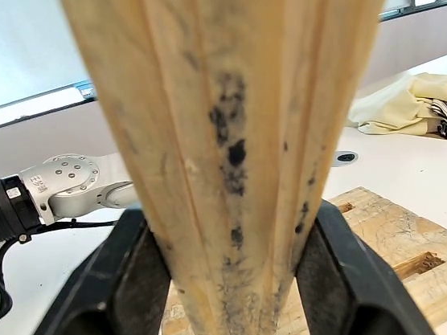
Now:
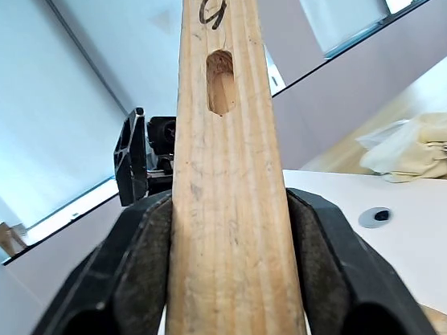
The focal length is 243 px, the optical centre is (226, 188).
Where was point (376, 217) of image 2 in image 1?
[340, 158]
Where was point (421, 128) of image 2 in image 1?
[417, 79]
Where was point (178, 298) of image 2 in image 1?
moved
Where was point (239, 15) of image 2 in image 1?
out of view
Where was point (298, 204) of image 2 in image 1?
on the gripper
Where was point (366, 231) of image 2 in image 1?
hidden
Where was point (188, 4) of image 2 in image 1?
out of view
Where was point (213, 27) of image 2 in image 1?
out of view
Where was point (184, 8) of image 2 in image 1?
out of view
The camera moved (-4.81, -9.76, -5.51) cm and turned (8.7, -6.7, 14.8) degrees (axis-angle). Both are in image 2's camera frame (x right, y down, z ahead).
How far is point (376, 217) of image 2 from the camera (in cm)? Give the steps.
Same point in image 1: (340, 158)
Lens distortion: small
Corrected for the turn = (340, 158) rotated by (-8.7, 6.7, -14.8) degrees = (367, 161)
Disparity in y = 161 - 217 = -56 px
Pixels from centre = 161 - 188 = -27 px
Depth = (focal length * move down - pixels from centre * move ahead) / disparity = (243 * (-9.76) - (-27) * (-5.51)) / (-56) = (-2371.68 - 148.77) / (-56) = -2520.45 / (-56) = 45.0 cm
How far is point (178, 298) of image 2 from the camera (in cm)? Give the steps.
Same point in image 1: it moved, so can't triangulate
Estimated depth: about 7.0 cm
